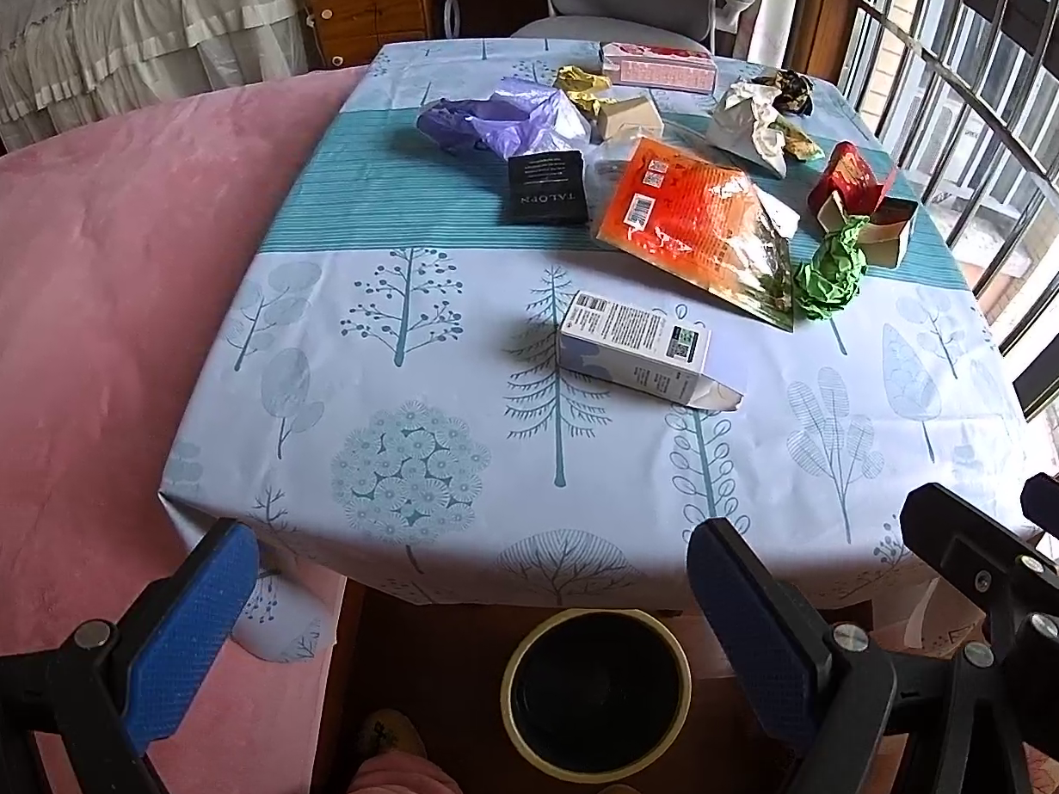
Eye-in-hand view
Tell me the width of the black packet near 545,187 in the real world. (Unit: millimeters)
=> approx. 60 mm
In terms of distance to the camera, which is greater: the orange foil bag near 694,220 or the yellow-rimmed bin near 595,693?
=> the yellow-rimmed bin
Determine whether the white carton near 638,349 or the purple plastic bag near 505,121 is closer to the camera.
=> the white carton
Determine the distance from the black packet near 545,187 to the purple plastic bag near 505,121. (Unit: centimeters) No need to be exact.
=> approx. 7 cm
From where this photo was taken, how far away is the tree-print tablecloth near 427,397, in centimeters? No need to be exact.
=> approx. 32 cm
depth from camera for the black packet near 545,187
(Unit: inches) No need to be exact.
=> approx. 16 in
